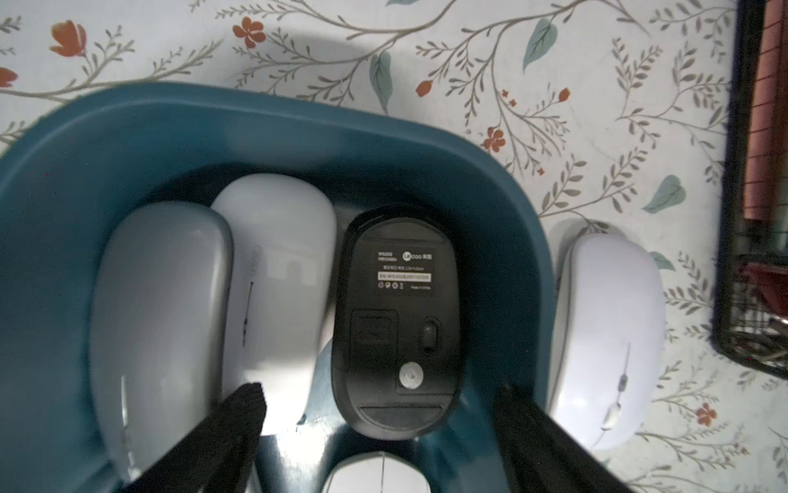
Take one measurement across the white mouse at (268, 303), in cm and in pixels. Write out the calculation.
Real size ≈ 3.7 cm
Edges: (227, 306), (326, 300)
Size in the image = √((326 - 227)² + (306 - 300)²) = 99 px
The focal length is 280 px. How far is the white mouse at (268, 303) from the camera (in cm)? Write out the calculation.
Depth = focal length · real size / size in the image = 280 · 3.7 / 99 = 10.5 cm
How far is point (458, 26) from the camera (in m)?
0.15
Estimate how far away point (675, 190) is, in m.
0.17
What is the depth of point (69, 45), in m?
0.12
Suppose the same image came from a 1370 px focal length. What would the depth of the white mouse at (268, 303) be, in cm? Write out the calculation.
Depth = focal length · real size / size in the image = 1370 · 3.7 / 99 = 51.2 cm
